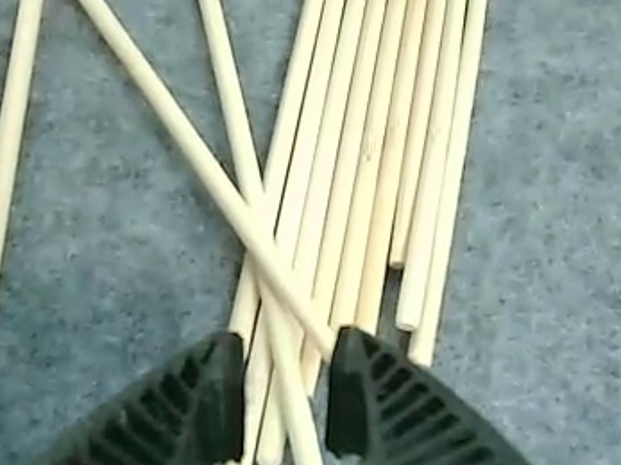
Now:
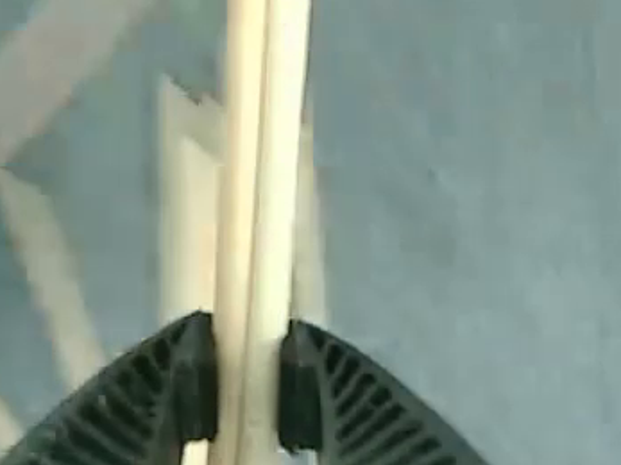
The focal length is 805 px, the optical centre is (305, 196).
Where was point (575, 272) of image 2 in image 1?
out of view
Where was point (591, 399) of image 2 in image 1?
out of view
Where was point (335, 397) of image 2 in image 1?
on the gripper
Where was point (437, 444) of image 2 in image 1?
on the gripper
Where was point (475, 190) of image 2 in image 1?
out of view
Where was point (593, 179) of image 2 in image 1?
out of view
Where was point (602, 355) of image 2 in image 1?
out of view
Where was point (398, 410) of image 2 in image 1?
on the gripper
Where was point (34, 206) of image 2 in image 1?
out of view
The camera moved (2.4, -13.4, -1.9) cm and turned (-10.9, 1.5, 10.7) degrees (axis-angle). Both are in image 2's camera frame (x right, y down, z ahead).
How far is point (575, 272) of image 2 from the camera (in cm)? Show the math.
Same point in image 1: out of view, so can't triangulate
Depth by eye ≈ 24.1 cm
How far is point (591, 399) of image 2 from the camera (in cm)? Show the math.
Same point in image 1: out of view, so can't triangulate
Depth by eye ≈ 23.3 cm
